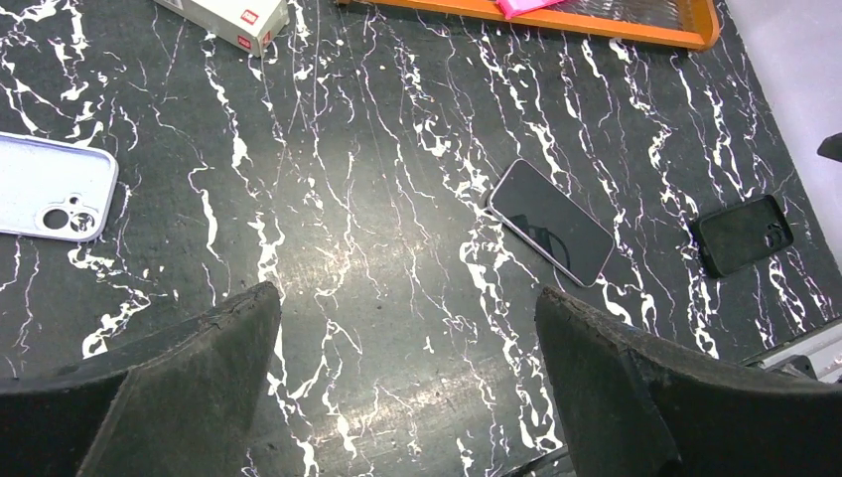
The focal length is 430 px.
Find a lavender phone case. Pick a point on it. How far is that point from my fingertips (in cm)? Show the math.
Where the fingertips would meet: pixel (406, 294), depth ~ 14.9 cm
Lavender phone case: pixel (51, 185), depth ~ 33.0 cm
Ahead = object depth - fingertip depth = 33.0 - 14.9 = 18.1 cm
Right of the fingertips ~ -27.9 cm
Down from the fingertips ~ -6.2 cm
Straight-line distance = sqrt(ahead**2 + right**2 + down**2) = sqrt(18.1**2 + (-27.9)**2 + (-6.2)**2) = 33.8 cm
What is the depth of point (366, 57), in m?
0.44
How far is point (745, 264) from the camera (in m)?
0.53
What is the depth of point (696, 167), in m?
0.54
